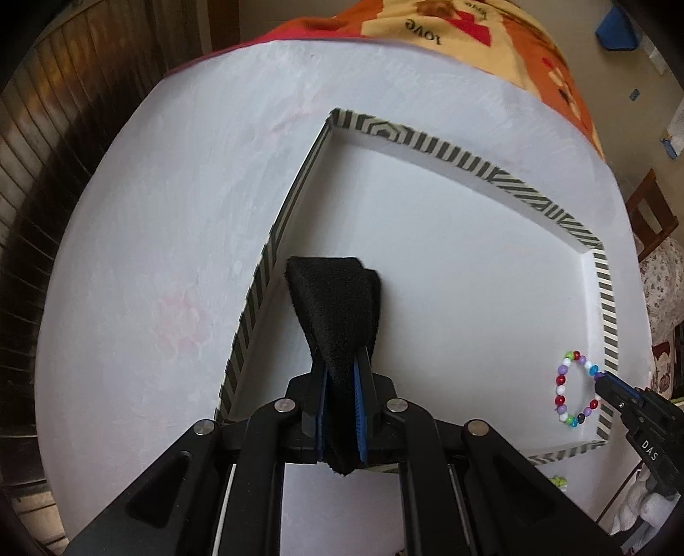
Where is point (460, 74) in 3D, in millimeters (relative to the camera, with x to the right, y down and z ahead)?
(134, -239, 201)

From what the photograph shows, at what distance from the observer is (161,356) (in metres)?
0.133

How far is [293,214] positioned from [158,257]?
10.2cm

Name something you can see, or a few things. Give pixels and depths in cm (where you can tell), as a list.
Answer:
- black band (336, 308)
- tray (470, 167): 19.0 cm

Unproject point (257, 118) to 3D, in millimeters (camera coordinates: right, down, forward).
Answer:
(-76, -153, 194)

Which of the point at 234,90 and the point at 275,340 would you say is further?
the point at 234,90

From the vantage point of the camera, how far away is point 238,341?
114 millimetres

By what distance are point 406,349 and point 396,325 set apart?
17mm

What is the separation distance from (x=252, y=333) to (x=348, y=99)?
213mm

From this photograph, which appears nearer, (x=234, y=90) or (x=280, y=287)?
(x=280, y=287)

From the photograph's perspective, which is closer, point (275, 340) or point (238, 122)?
point (275, 340)

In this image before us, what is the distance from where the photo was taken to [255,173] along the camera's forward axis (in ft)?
0.600

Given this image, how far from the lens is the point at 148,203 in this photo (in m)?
0.162

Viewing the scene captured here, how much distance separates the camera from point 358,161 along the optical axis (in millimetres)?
198

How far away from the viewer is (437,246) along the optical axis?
0.184m

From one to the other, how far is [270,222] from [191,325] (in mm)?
86

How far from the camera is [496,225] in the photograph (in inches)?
7.98

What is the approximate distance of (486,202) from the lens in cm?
20.9
